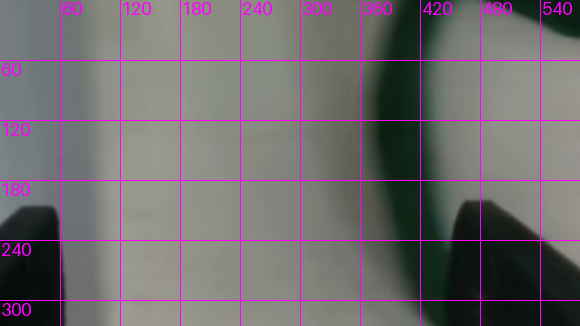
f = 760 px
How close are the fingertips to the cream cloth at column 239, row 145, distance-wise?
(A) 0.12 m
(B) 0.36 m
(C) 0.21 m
(A) 0.12 m
